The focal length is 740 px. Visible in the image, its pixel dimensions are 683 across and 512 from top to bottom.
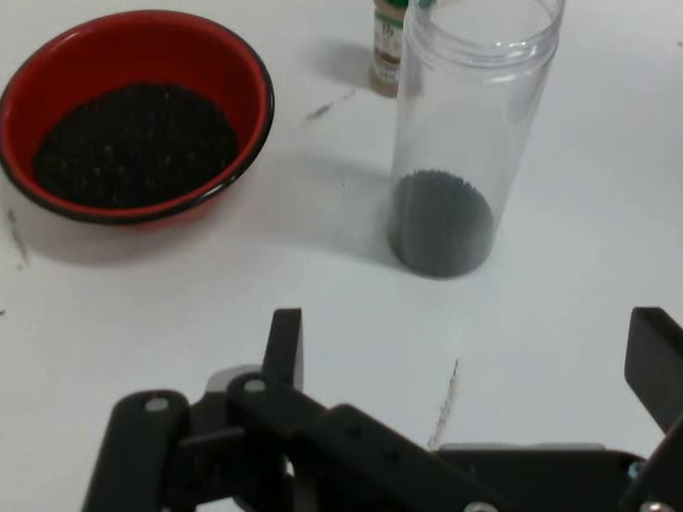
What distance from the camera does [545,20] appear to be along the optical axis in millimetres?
304

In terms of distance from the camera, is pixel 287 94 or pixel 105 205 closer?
pixel 105 205

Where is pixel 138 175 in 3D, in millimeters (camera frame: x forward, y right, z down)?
(427, -117, -47)

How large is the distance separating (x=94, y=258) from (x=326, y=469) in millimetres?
359

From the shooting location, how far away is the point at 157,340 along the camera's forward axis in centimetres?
41.4

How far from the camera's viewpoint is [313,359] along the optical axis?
0.407 meters

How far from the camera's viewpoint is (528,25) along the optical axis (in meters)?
0.309

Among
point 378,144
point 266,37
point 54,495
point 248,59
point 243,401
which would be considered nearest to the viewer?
point 243,401

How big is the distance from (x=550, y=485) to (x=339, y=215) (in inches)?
13.91

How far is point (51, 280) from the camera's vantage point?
0.434 metres

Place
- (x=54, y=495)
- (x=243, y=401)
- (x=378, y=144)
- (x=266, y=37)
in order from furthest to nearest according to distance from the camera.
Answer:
(x=266, y=37), (x=378, y=144), (x=54, y=495), (x=243, y=401)

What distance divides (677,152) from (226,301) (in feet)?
0.991

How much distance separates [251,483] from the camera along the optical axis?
137mm

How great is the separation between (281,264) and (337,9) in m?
0.221

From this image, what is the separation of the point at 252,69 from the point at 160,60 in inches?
3.01

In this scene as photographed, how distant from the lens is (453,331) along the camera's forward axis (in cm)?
41.5

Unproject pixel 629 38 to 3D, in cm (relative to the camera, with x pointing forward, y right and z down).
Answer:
(53.0, 20.6, -15.6)

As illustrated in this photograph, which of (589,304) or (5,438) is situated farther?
(589,304)

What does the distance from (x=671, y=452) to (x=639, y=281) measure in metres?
0.345

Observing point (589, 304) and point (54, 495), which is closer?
point (54, 495)

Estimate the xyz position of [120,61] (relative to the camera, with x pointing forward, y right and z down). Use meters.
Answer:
(0.474, -0.141, -0.124)

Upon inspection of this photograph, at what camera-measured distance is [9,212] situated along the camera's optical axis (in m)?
0.458

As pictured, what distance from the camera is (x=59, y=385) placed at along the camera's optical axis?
401mm
